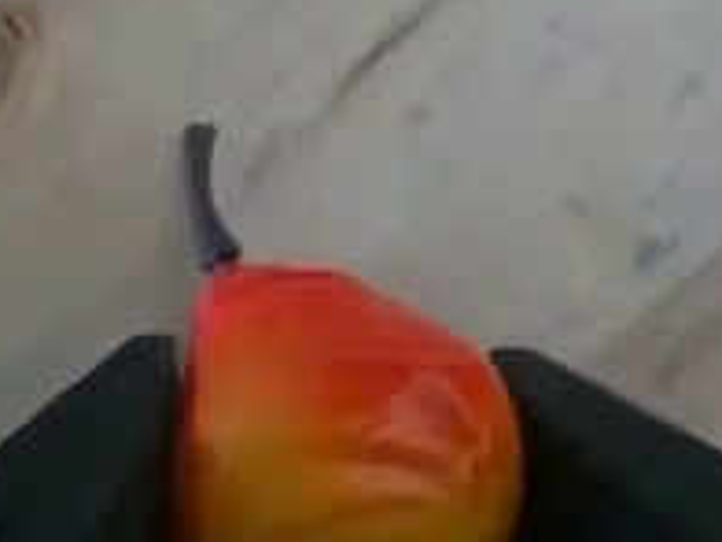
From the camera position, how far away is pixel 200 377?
94 millimetres

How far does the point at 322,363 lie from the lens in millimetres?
90

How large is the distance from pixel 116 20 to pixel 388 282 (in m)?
0.036

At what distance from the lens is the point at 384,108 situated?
0.379ft

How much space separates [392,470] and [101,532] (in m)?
0.023

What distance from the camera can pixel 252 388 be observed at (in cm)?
9.0

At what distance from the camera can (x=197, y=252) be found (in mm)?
110

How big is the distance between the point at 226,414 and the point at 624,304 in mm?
45

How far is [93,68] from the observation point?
110mm

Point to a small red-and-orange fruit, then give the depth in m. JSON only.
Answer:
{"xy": [348, 459], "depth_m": 0.086}

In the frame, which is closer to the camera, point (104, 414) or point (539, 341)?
point (104, 414)

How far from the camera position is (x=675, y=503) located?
0.078m

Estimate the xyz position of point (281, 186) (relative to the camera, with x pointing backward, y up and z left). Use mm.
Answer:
(-113, 8, 8)

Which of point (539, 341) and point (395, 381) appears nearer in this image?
point (395, 381)

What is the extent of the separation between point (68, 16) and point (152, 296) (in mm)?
28

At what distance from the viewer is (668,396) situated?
0.384 feet

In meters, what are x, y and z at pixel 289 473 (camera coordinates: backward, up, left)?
(-0.086, -0.014, 0.005)
